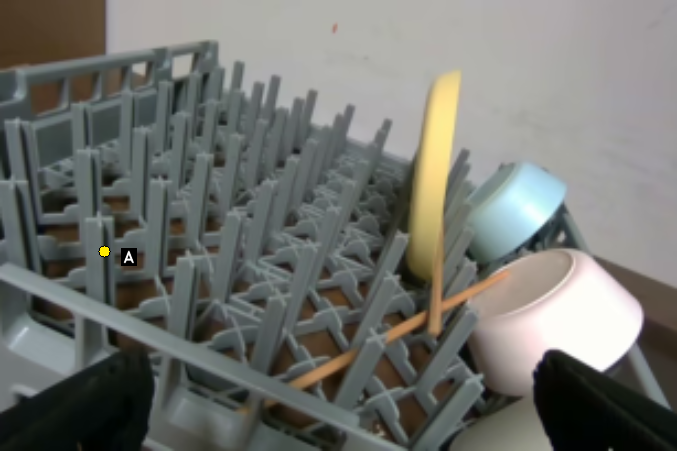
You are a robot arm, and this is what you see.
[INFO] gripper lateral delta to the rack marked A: 13.5 cm left
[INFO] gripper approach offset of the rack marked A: 12.8 cm
